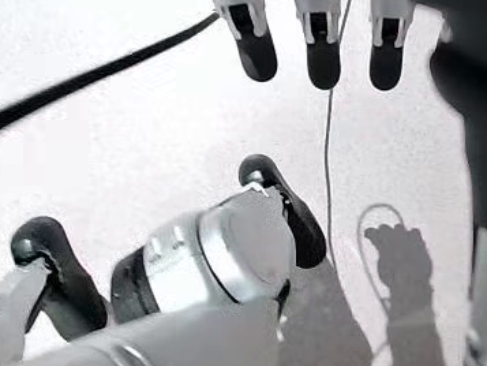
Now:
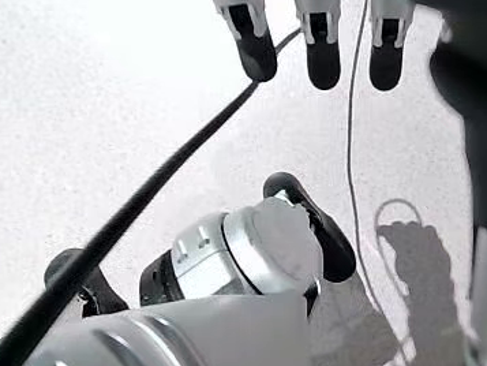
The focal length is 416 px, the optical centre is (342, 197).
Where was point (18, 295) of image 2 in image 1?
out of view
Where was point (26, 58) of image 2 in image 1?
[4, 20]
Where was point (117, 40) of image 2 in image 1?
[100, 8]
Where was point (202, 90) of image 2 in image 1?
[184, 66]
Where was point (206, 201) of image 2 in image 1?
[181, 180]
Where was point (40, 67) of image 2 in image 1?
[18, 30]
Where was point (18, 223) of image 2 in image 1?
out of view
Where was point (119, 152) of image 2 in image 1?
[94, 123]
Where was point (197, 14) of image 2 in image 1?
out of view
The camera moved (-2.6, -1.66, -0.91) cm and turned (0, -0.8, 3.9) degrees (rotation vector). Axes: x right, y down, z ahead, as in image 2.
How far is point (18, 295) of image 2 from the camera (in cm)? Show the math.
In image 1: out of view, so can't triangulate
Depth ≈ 65.7 cm
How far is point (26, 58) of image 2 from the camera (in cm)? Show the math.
In image 1: (4, 20)
Lens distortion: too large to triangulate
Depth ≈ 62.9 cm
